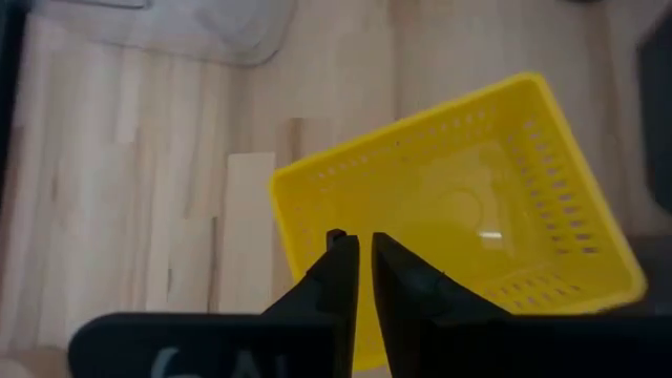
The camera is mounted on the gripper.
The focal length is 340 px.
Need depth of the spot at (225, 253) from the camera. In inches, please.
10.8 in
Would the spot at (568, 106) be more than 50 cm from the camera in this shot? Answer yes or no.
No
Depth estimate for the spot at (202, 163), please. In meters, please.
0.292 m
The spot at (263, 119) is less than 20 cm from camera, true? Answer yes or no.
No
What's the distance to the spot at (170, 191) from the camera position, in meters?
0.295 m
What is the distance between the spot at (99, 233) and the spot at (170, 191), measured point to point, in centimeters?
8.0 cm
